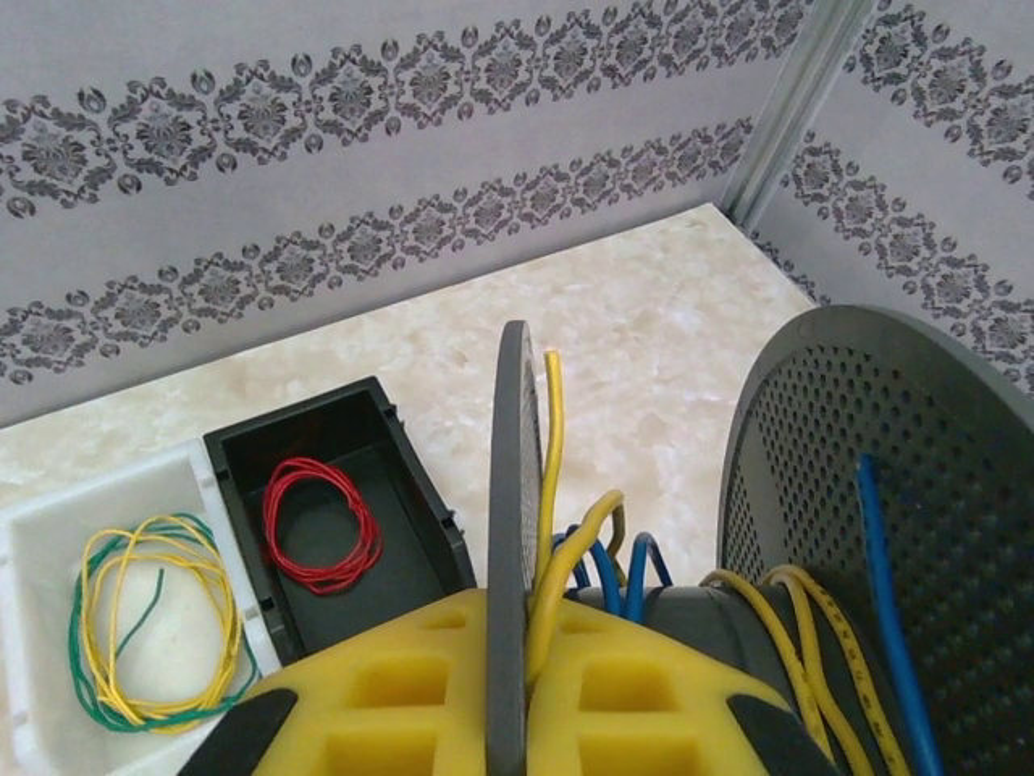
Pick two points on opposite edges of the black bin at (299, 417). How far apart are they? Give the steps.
Physical size ≈ 12.0 cm
Edge pixels: (239, 551), (430, 482)
Size in the image = √((430 − 239)² + (551 − 482)²) = 203 px
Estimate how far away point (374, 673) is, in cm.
7.2
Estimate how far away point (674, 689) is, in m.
0.067
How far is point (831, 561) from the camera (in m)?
0.137
